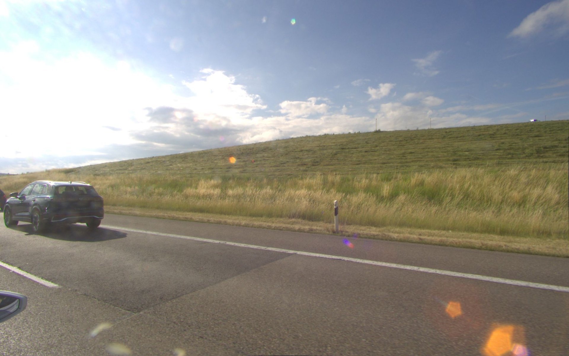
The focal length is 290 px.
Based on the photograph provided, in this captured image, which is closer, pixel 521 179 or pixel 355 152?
pixel 521 179

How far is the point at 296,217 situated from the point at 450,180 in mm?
12721

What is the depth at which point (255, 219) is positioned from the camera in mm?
13956

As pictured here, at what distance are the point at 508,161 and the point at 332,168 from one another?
16853 millimetres

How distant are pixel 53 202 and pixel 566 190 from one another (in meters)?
22.3

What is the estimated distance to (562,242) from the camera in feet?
27.4

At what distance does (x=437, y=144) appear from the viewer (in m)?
45.1

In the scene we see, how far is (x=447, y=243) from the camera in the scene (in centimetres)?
776

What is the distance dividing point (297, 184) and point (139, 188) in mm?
20265

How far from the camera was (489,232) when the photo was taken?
9764 mm

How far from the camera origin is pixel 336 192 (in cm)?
2104

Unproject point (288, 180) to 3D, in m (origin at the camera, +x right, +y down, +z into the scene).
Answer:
(0.39, -0.26, 28.73)

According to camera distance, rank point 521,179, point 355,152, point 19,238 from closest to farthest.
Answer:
1. point 19,238
2. point 521,179
3. point 355,152

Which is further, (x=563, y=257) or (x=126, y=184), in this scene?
(x=126, y=184)

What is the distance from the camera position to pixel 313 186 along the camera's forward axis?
877 inches

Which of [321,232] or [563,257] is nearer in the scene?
[563,257]

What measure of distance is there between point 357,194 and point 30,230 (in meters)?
17.0

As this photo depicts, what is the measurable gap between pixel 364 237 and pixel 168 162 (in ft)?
218

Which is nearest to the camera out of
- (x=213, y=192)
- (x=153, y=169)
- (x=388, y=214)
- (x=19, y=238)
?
(x=19, y=238)

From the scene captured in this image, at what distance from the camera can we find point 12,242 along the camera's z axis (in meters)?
7.62

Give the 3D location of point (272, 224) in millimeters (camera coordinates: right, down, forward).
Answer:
(-490, 1564, 11580)

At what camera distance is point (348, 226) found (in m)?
11.5

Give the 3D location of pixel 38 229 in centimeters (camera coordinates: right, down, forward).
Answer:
(-769, 138, 909)
